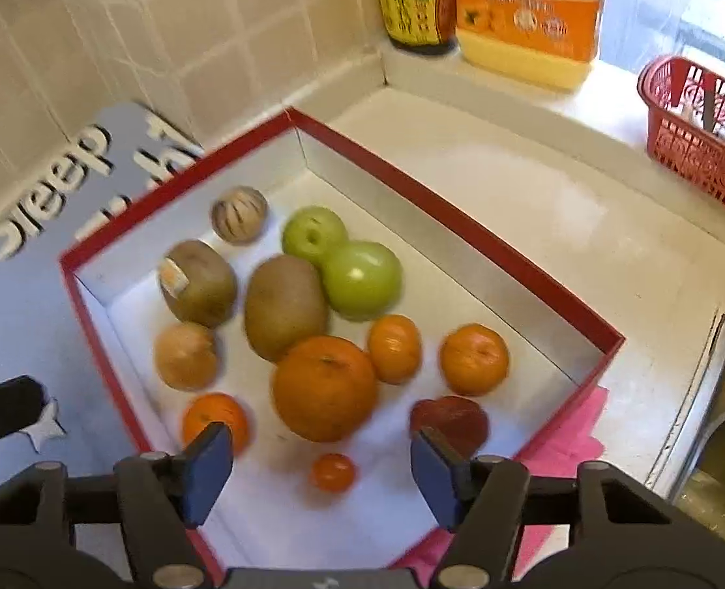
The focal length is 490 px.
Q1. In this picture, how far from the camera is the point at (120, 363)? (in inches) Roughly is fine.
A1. 12 in

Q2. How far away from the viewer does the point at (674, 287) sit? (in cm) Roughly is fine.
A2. 34 cm

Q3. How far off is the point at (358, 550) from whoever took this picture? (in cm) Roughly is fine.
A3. 24 cm

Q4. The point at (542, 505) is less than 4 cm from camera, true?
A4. No

